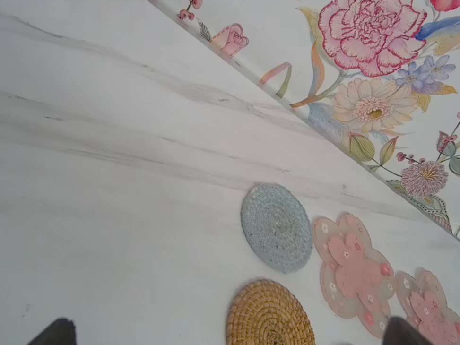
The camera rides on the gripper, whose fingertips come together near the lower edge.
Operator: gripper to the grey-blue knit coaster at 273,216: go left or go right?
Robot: right
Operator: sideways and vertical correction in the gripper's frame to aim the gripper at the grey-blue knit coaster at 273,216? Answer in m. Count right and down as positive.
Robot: 0.058, 0.150
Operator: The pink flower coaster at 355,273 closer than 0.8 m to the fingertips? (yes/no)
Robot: yes
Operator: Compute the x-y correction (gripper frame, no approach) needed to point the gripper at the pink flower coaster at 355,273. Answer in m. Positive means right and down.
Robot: 0.171, 0.233
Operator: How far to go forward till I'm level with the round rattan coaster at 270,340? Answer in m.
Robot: 0.139
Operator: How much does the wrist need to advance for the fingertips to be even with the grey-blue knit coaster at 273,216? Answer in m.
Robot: 0.259
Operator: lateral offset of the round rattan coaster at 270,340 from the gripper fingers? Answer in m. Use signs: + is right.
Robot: 0.042
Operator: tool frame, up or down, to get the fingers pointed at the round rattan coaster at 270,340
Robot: down
